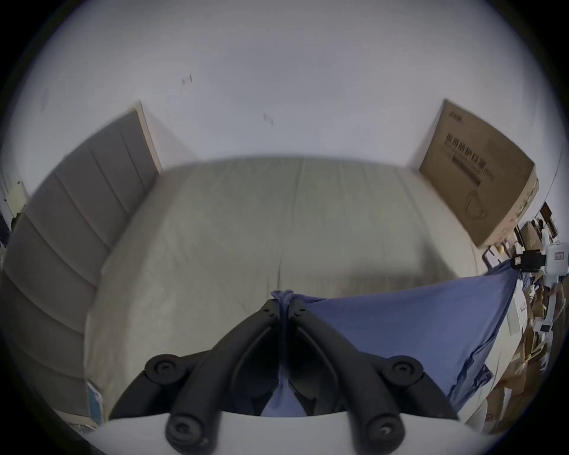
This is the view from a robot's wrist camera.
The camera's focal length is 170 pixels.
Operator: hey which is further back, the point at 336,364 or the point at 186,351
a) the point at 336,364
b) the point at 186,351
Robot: b) the point at 186,351
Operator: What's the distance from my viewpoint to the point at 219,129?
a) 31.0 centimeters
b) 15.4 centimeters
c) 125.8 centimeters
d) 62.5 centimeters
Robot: d) 62.5 centimeters
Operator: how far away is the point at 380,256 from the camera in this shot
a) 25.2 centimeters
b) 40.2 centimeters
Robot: b) 40.2 centimeters
